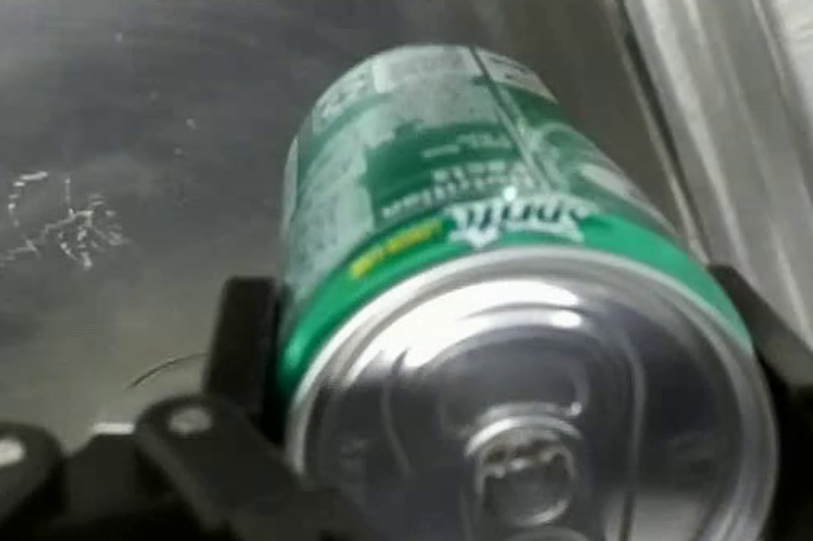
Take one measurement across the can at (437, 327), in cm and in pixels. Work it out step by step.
True size: about 5.0 cm
Endpoints: (279, 343), (730, 300)
Size in pixels = sqrt((730 - 279)^2 + (343 - 300)^2) = 453 px
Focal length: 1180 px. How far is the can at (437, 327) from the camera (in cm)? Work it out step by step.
Depth = focal length * true size / size in pixels = 1180 * 5.0 / 453 = 13.0 cm
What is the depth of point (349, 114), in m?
0.188
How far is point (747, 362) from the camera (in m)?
0.129
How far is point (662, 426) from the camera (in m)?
0.132
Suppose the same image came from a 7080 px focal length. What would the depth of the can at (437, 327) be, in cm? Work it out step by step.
Depth = focal length * true size / size in pixels = 7080 * 5.0 / 453 = 78.1 cm
